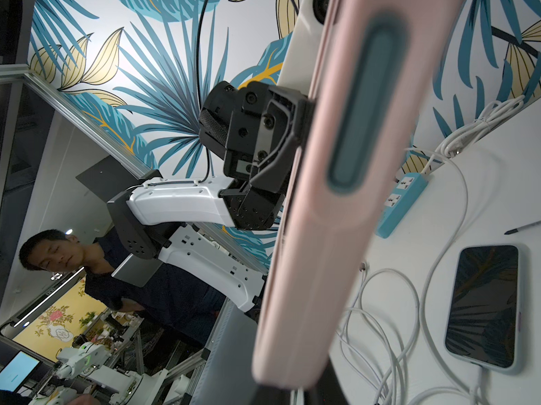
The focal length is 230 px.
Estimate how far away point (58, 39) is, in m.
0.590
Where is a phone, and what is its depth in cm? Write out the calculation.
Position in the image: (483, 331)
Edges: (481, 365), (487, 245)
Size in the image = sqrt((487 - 481)^2 + (365 - 245)^2) = 120 px
Physical size ≈ 14.8 cm
Depth = focal length * physical size / size in the image = 230 * 14.8 / 120 = 28.4 cm
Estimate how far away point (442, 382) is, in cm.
28.0
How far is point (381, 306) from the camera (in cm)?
41.2
